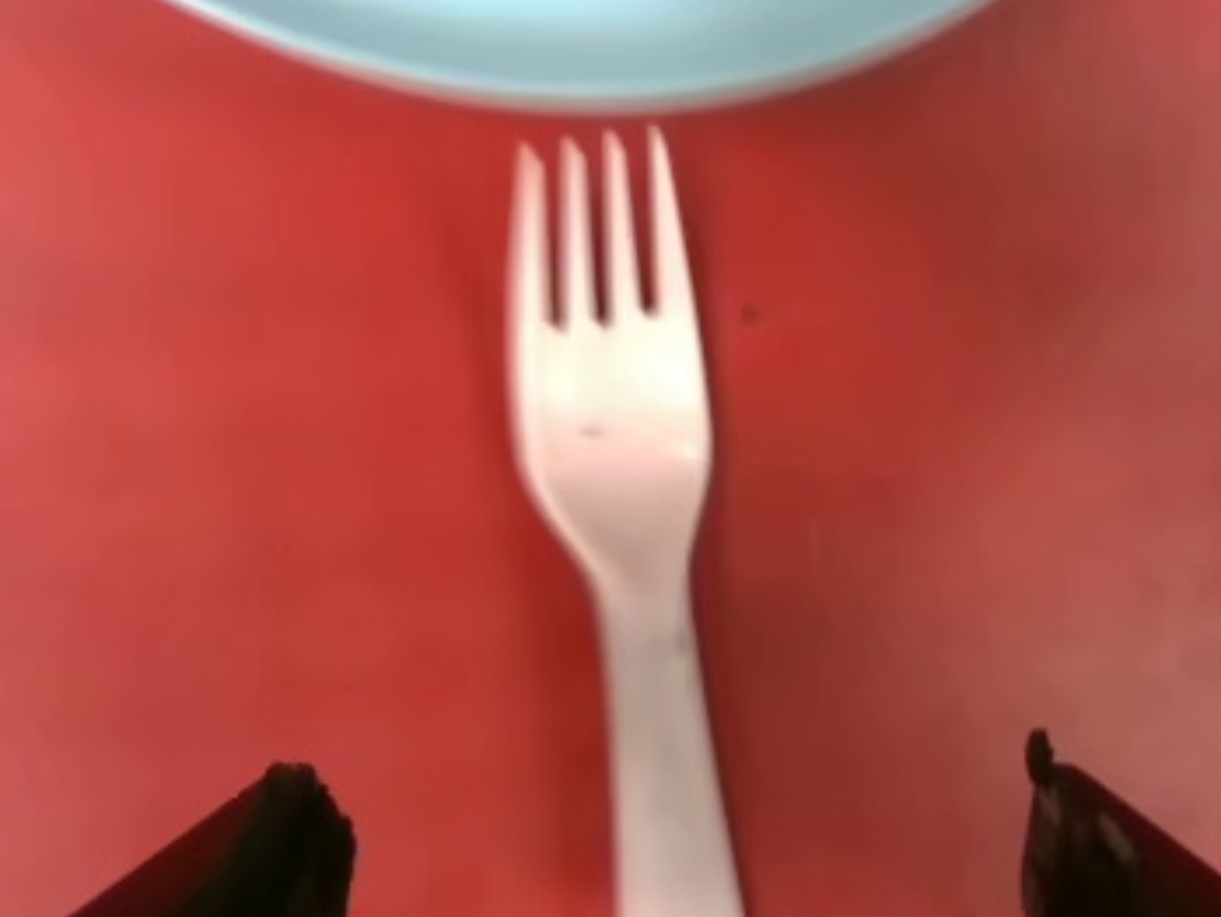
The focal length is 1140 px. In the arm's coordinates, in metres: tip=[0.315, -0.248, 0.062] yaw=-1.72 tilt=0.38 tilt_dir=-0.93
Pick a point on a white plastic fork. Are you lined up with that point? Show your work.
White plastic fork: pixel (610, 397)
Going straight down, the gripper lands at: (552, 575)
Error right in the image ~ 0.007 m
Error up in the image ~ 0.026 m
Image right, in the arm's axes = (cos(yaw), sin(yaw)) = (cos(-1.72), sin(-1.72)) = (-0.149, -0.989)
Image up, in the arm's axes = (-sin(yaw), cos(yaw)) = (0.989, -0.149)
Move = error right * image right + error up * image up = 0.007 * (-0.149, -0.989) + 0.026 * (0.989, -0.149) = (0.025, -0.011) m
New position = tip + move = (0.315, -0.248) + (0.025, -0.011) = (0.340, -0.259) m
Distance to move = sqrt(0.025**2 + (-0.011)**2) = 0.027 m
Lined up (within 0.02 m)? 0.027 >= 0.02, so no
